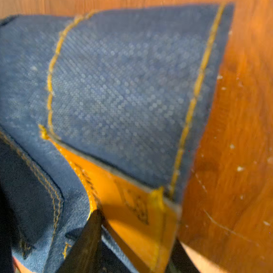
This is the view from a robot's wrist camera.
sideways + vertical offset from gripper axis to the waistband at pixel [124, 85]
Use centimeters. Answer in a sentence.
Move 0.0 centimetres left and 7.4 centimetres up to align with the waistband at pixel [124, 85].
